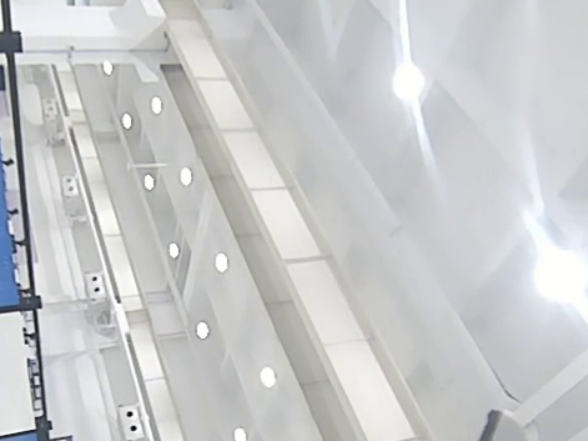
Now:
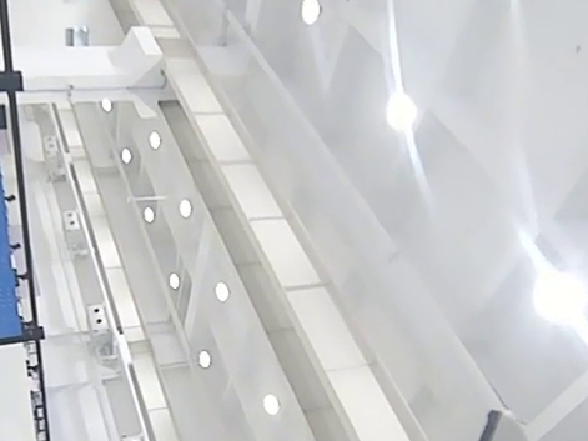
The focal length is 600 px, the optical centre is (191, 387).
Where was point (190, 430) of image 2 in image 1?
[186, 401]
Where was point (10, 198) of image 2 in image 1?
[8, 162]
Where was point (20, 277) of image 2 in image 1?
[17, 244]
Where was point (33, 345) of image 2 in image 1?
[30, 313]
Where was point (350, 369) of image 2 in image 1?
[348, 343]
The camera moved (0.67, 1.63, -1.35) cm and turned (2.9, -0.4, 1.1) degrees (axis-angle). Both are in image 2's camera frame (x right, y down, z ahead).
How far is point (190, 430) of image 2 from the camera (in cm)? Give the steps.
In image 1: (186, 401)
Lens distortion: small
With the camera's turn undone = (186, 401) rotated by (-2.9, 0.4, -1.1) degrees = (191, 431)
Parallax in x = 191 - 190 = 1 px, too small to triangulate
Estimated depth: about 776.9 cm
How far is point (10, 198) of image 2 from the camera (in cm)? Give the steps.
In image 1: (8, 162)
Lens distortion: small
With the camera's turn undone = (8, 162) rotated by (-2.9, 0.4, -1.1) degrees = (12, 200)
Parallax in x = 12 - 10 = 2 px, too small to triangulate
Estimated depth: about 258.3 cm
